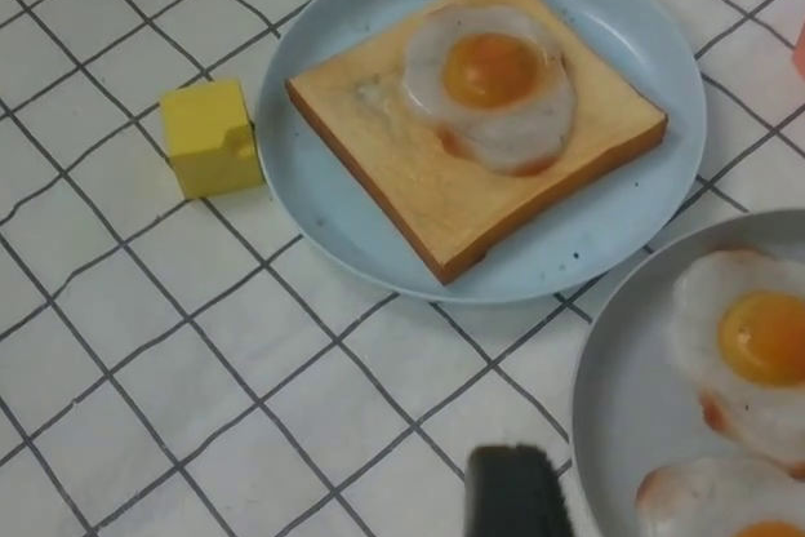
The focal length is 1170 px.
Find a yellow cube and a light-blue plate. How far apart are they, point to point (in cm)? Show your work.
Yellow cube: at (207, 121), depth: about 48.7 cm
Light-blue plate: at (585, 234), depth: about 47.7 cm
Gap across the image: about 16.2 cm
Depth gap = 48.7 - 47.7 = 1.0 cm
Total distance = sqrt(gap across the image^2 + depth gap^2) = sqrt(16.2^2 + 1.0^2) = 16.2 cm
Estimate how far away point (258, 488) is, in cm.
44.2
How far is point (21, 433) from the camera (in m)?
0.465
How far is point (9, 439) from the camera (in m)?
0.465
